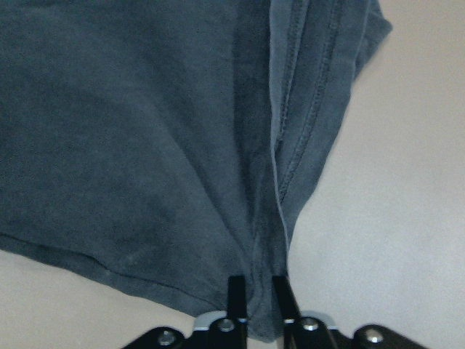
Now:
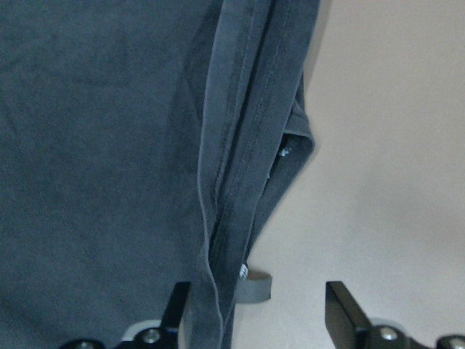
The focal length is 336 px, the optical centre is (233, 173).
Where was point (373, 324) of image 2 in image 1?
on the gripper
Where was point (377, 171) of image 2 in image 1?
out of view
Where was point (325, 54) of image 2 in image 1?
out of view
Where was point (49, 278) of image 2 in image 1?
out of view
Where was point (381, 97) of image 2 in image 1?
out of view
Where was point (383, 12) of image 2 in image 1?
out of view
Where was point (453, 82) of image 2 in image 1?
out of view
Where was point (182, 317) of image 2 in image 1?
on the gripper
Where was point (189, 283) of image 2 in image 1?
on the gripper
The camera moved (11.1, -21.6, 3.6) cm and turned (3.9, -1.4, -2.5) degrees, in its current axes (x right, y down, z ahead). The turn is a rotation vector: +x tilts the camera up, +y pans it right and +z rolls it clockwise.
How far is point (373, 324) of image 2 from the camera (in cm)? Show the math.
In image 1: it moves with the camera, so can't triangulate
Depth: about 11.3 cm
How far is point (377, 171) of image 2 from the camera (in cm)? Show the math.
In image 1: out of view, so can't triangulate
Depth: about 26.3 cm
